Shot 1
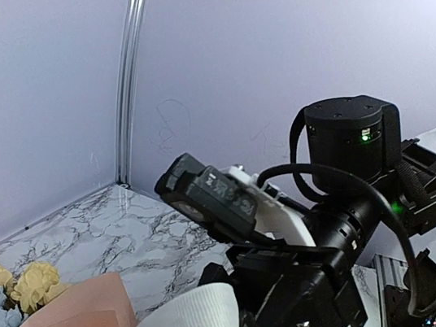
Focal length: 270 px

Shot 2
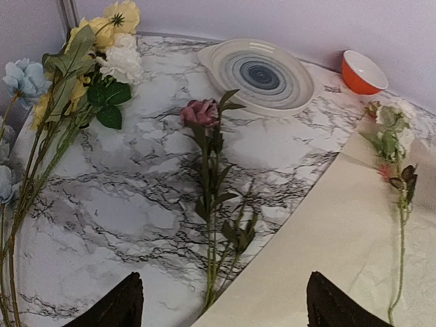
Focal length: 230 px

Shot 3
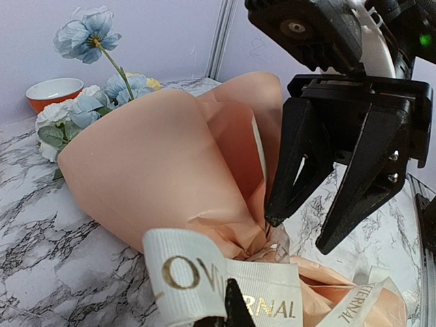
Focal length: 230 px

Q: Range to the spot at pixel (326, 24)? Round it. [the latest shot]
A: The spot at pixel (326, 24) sits about 0.07 meters away.
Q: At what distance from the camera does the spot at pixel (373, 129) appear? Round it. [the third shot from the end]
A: Roughly 0.16 meters.
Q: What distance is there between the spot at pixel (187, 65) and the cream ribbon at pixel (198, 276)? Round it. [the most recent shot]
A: 0.72 meters or so.
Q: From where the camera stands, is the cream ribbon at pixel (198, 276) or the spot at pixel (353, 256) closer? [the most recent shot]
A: The cream ribbon at pixel (198, 276), by the look of it.
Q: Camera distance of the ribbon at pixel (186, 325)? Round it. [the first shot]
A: Depth: 0.07 meters.
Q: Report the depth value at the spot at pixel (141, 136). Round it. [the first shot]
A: Estimated at 0.75 meters.
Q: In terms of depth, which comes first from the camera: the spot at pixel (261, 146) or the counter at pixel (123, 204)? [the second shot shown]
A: The counter at pixel (123, 204) is the nearer one.
